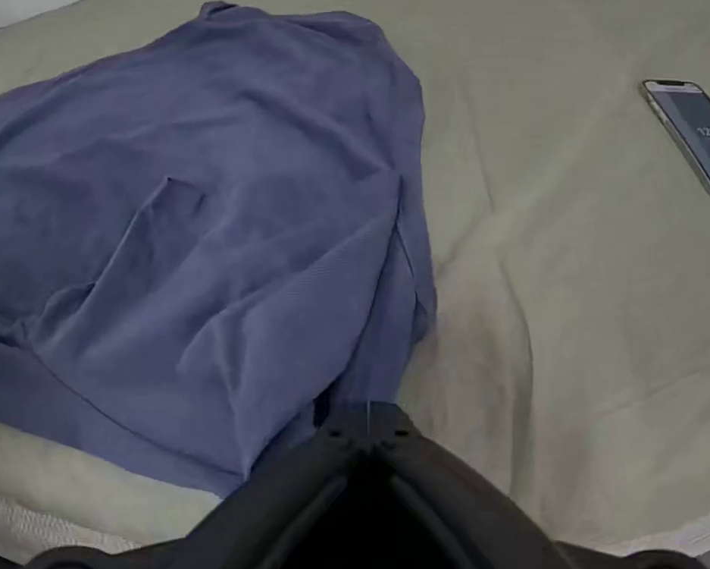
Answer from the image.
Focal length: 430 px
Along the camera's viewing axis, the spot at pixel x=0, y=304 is 0.22 m out.
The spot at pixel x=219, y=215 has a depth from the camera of 0.24 m.
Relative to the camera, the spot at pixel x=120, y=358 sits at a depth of 0.19 m.
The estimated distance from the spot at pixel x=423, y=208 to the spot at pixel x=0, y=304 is 0.28 m.
